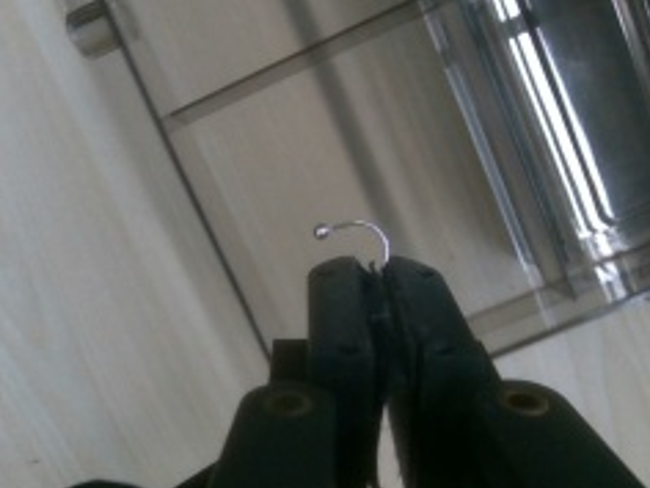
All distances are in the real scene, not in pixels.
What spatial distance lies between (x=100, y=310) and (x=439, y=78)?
0.146 metres

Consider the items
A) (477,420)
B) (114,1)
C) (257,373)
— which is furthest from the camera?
(257,373)

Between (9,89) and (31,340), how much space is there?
89mm

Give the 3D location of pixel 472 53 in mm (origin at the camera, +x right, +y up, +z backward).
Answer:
(51, 66, -211)

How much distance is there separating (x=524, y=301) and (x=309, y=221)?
8.6 cm

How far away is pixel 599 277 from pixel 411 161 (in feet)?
0.274

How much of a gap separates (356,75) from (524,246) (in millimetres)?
87

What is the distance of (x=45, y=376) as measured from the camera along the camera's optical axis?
0.711ft

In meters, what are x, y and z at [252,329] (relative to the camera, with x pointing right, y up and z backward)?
(-0.027, -0.032, -0.219)

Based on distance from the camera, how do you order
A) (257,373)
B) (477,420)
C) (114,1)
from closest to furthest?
(477,420), (114,1), (257,373)

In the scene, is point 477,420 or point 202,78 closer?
point 477,420

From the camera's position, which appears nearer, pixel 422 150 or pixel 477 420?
pixel 477 420

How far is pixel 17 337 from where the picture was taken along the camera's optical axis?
0.214m

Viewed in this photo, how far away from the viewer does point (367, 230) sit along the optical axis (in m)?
0.216

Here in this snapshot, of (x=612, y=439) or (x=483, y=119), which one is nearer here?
(x=483, y=119)

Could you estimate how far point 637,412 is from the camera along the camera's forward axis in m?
0.234

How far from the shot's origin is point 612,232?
223mm

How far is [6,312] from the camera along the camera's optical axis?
21.3 centimetres

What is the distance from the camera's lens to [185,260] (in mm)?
214

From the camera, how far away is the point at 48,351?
0.216 m

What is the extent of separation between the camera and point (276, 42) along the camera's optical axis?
0.206 metres

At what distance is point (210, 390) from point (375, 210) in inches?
3.56

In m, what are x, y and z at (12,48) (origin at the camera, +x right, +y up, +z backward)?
(-0.105, 0.066, -0.201)
